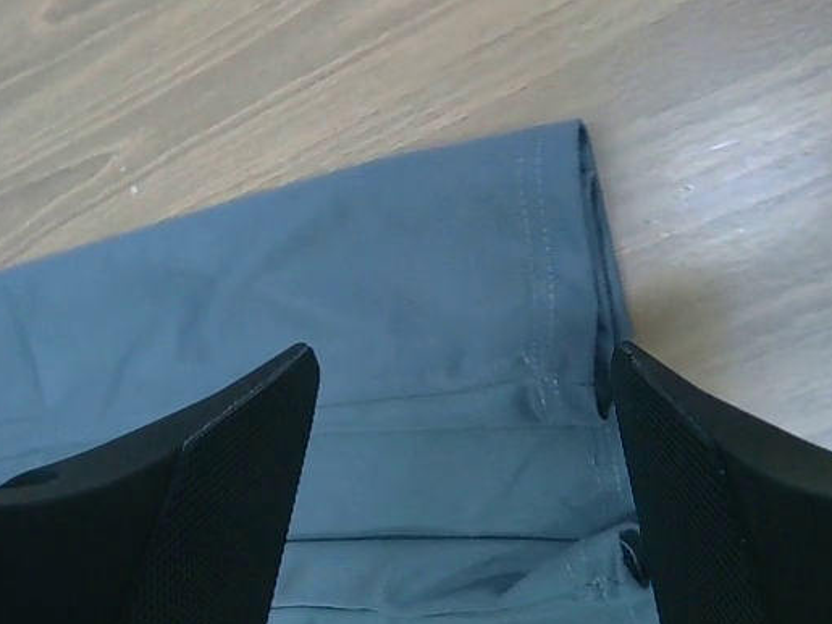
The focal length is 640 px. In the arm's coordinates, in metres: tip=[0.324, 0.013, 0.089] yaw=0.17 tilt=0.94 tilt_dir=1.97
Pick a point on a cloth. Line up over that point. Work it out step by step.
Cloth: pixel (446, 277)
Going straight down, the gripper lands at: (531, 336)
Offset right in the image: about -0.031 m
Offset up in the image: about 0.021 m
Image right, in the arm's axes = (cos(yaw), sin(yaw)) = (cos(0.17), sin(0.17)) = (0.986, 0.169)
Image up, in the arm's axes = (-sin(yaw), cos(yaw)) = (-0.169, 0.986)
Move = offset right * image right + offset up * image up = -0.031 * (0.986, 0.169) + 0.021 * (-0.169, 0.986) = (-0.034, 0.015) m
Goal = tip + move = (0.324, 0.013) + (-0.034, 0.015) = (0.290, 0.028) m
Distance to move = sqrt((-0.034)^2 + 0.015^2) = 0.037 m
Already lined up (within 0.02 m)? 0.037 >= 0.02, so no
